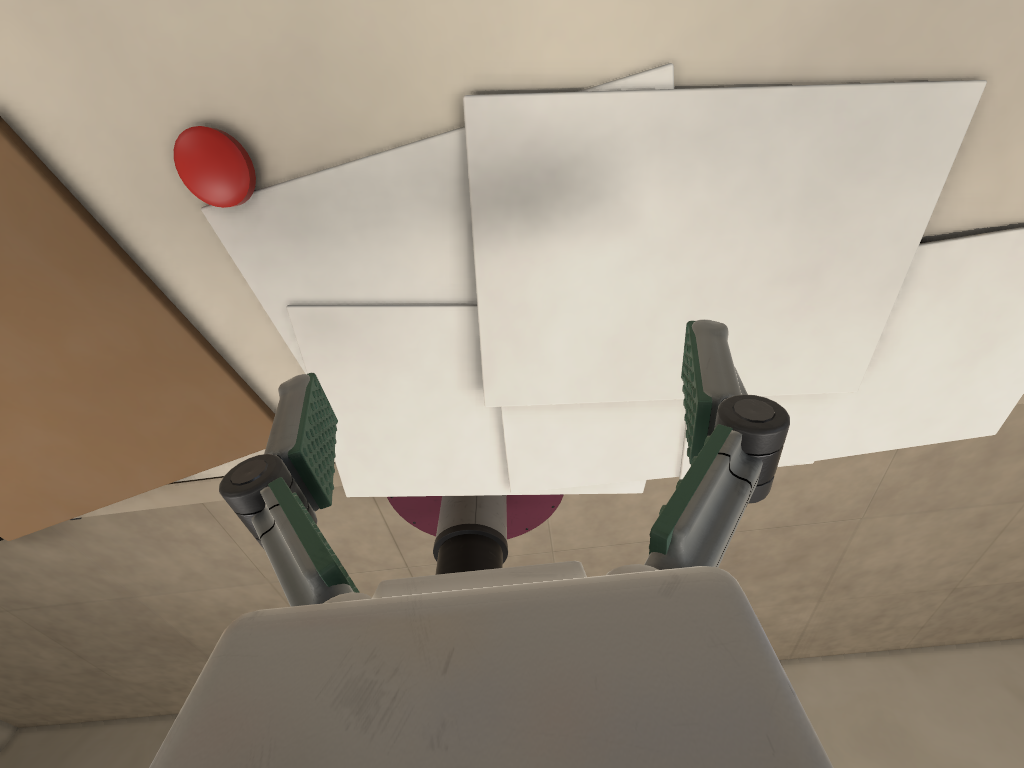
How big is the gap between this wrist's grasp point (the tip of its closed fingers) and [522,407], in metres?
0.13

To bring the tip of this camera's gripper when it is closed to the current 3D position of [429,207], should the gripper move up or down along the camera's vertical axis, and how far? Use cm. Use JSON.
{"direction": "up", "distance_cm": 9.1}

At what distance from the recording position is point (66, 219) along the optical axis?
213mm

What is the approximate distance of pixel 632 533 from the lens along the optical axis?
1.58 m

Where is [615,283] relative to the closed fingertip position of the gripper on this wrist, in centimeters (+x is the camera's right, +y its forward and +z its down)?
(6.4, 7.4, -5.3)

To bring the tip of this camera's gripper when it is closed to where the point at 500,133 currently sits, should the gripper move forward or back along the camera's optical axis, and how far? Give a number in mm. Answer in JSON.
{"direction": "forward", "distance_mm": 38}

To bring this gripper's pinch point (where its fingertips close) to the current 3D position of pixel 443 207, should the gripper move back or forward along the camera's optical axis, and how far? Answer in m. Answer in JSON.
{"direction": "forward", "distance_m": 0.061}

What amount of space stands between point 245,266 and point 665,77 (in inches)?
9.53

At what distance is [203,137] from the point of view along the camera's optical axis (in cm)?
19.4

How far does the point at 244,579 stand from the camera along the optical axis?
1.69m

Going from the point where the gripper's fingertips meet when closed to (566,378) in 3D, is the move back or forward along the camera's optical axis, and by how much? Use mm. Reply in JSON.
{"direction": "forward", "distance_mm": 101}

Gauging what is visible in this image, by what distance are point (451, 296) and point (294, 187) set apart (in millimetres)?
98

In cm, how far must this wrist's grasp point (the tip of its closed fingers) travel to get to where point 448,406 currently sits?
13.8

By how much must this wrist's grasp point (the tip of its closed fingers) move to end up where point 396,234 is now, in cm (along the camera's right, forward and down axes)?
(-6.0, 6.8, -7.9)

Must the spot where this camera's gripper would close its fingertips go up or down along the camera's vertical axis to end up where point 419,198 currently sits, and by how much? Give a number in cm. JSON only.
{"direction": "up", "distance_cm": 9.5}

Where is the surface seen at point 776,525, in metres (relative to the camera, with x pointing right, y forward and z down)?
(1.029, 1.577, 0.550)

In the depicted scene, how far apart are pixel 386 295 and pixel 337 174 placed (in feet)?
0.22

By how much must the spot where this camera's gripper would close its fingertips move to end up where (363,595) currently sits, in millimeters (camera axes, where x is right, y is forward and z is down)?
(-23, -83, 43)

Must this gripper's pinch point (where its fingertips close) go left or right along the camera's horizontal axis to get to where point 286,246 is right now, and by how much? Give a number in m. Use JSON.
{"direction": "left", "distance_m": 0.122}

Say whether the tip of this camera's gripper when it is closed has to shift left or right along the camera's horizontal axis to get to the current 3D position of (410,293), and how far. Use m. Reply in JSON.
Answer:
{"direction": "left", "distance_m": 0.057}
